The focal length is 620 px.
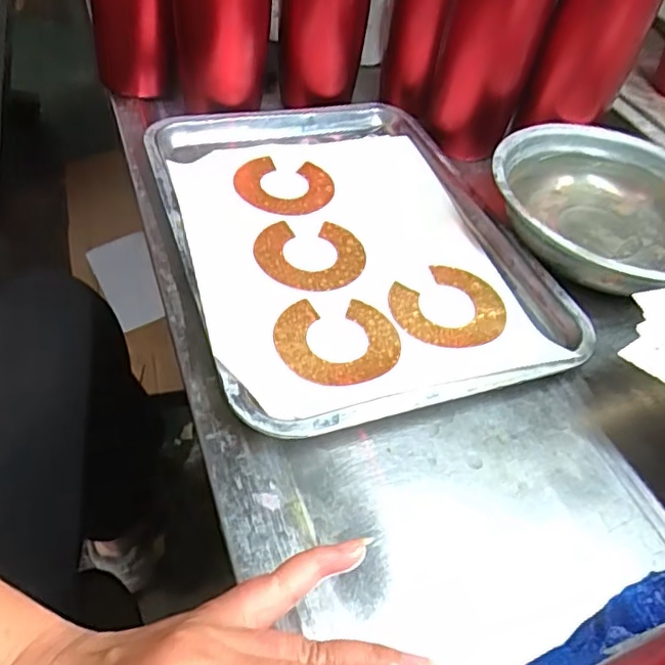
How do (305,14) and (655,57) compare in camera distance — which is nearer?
(305,14)

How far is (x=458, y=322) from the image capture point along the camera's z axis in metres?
0.44

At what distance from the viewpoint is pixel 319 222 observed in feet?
1.64

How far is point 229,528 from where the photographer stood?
1.031ft

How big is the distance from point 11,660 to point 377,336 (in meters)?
0.27

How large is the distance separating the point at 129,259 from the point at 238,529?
108.5 centimetres

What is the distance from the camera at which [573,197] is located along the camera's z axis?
542 mm

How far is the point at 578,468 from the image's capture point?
1.223 feet

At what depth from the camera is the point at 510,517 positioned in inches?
13.55

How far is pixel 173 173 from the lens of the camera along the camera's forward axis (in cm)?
51.3

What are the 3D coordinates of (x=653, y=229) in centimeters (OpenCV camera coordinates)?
(27.2, -8.7, 52.2)

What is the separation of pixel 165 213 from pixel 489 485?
0.973 feet

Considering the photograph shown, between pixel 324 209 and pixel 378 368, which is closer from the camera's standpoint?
pixel 378 368

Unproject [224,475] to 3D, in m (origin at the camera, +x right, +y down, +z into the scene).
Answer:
(-0.059, 0.077, 0.334)

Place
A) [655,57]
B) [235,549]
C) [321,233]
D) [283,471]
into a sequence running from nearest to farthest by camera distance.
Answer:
[235,549], [283,471], [321,233], [655,57]

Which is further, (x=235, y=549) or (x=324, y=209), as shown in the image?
(x=324, y=209)

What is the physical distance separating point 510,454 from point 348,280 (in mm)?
170

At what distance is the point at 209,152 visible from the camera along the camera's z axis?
545 millimetres

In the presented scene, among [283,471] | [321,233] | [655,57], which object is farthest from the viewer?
[655,57]

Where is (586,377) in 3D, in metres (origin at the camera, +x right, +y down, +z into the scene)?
(0.176, 0.031, 0.425)

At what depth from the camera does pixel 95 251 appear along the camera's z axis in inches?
48.96

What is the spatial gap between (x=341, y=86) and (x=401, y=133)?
0.360 feet

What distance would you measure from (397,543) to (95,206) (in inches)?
45.06
